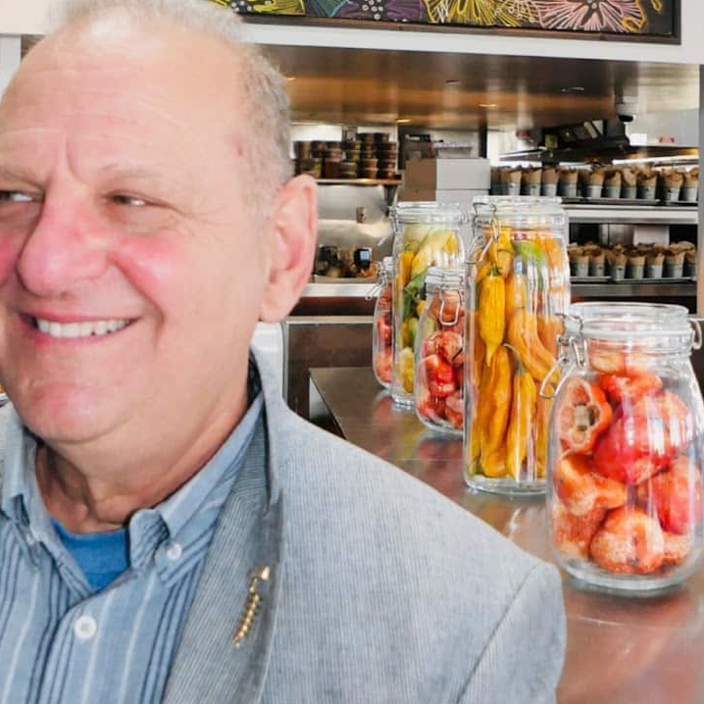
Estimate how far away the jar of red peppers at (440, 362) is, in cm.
183.5
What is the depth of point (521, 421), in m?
1.442
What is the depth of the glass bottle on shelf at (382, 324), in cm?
239.1
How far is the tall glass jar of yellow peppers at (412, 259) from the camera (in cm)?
211.7
